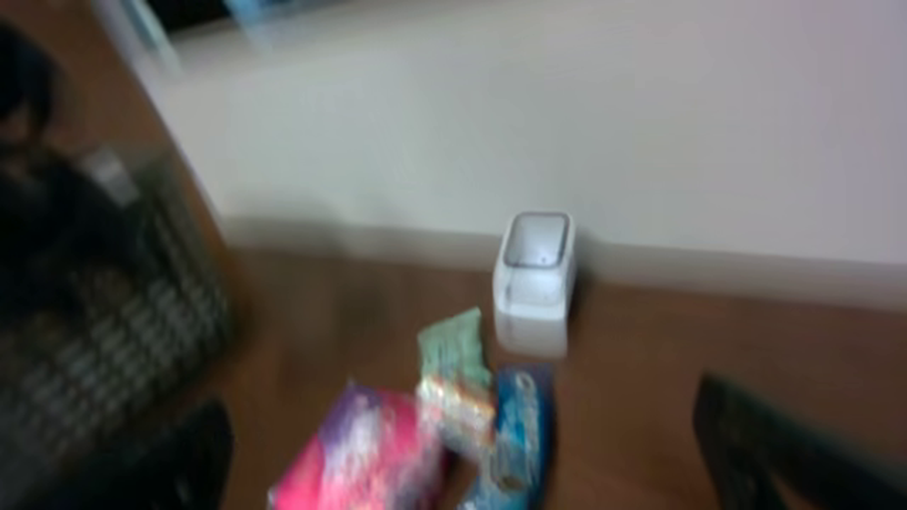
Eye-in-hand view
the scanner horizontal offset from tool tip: right: 3.8 inches
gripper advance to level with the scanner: 15.4 inches
